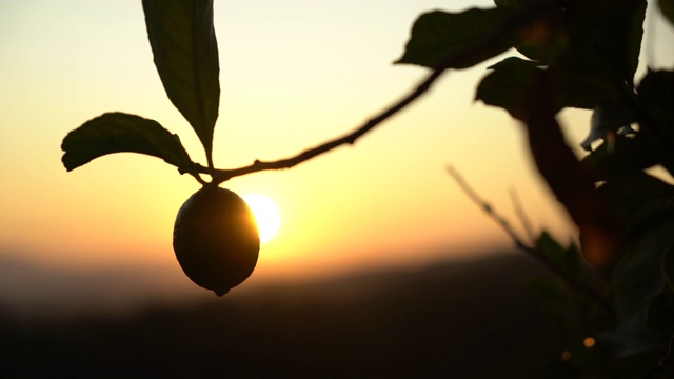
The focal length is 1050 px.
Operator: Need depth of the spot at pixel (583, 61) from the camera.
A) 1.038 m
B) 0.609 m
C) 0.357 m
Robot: B
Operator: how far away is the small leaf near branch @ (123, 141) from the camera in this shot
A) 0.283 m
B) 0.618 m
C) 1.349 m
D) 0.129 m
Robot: B
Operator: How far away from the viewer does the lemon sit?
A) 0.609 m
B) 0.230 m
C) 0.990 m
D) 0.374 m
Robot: A
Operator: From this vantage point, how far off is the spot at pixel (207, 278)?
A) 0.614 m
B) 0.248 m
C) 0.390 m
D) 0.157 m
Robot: A
